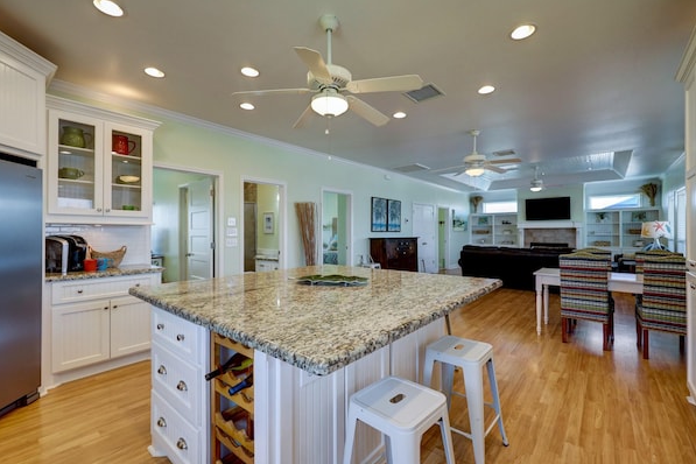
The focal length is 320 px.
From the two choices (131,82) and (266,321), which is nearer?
(266,321)

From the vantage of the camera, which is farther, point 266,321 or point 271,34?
point 271,34

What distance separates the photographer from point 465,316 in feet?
14.7

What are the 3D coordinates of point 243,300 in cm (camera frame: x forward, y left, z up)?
(154, 50, -33)

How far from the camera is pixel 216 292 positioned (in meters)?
1.73

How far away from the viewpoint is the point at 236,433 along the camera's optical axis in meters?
1.28

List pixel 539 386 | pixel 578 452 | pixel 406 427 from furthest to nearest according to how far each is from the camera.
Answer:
1. pixel 539 386
2. pixel 578 452
3. pixel 406 427

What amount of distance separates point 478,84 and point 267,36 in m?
1.87

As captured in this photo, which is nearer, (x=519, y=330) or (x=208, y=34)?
(x=208, y=34)

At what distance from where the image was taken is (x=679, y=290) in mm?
2808

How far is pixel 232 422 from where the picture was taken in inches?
53.6

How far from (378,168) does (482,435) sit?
5585 millimetres

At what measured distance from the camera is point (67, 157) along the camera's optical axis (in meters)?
2.86

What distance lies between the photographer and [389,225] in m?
7.03

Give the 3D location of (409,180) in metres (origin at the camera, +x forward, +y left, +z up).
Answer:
(7.75, -1.51, 1.27)

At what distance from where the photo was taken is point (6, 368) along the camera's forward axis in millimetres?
2153

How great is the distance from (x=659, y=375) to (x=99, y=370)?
15.8ft

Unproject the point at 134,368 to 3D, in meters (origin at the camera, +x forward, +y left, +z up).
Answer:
(2.95, 1.94, -1.24)

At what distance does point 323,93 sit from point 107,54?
177 centimetres

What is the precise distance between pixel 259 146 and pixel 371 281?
318cm

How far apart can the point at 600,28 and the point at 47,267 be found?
4.53 metres

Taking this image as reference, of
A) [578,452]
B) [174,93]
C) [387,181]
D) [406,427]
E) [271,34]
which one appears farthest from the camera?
[387,181]

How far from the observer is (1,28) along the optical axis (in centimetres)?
212
